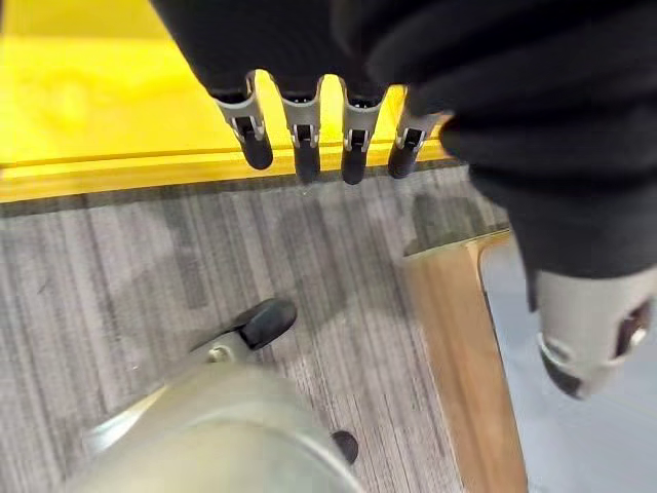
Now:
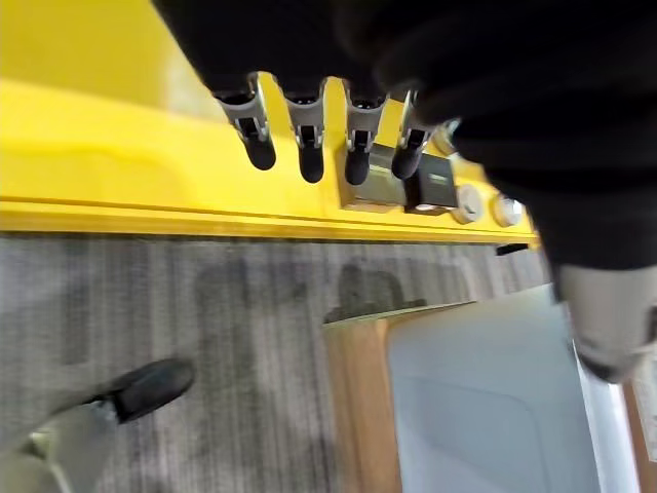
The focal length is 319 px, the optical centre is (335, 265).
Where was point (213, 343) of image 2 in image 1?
[306, 282]
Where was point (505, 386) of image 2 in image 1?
hidden
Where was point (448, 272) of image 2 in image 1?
hidden
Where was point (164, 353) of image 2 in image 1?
[268, 294]
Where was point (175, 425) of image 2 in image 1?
[289, 354]
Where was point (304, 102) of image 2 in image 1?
on the gripper
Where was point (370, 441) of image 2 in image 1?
[466, 361]
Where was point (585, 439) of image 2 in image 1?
out of view
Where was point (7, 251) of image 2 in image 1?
[122, 216]
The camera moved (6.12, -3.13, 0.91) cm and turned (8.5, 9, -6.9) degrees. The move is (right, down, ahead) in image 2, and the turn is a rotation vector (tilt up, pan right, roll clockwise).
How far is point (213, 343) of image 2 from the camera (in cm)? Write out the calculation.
Match in image 1: (306, 282)
Lens distortion: small
Corrected for the turn = (306, 282) rotated by (-8.5, -9, 6.9) degrees = (248, 324)
Parallax in x = 248 - 213 = 35 px
Pixels from centre = 248 - 335 = -87 px
Depth = (focal length × move right - pixels from centre × move ahead) / parallax = (319 × 6.12 - (-87) × 0.91) / 35 = (1952.28 - (-79.17)) / 35 = 2031.45 / 35 = 58.0 cm
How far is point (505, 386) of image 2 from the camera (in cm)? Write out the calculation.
Match in image 1: hidden, so can't triangulate
Depth ≈ 37.1 cm
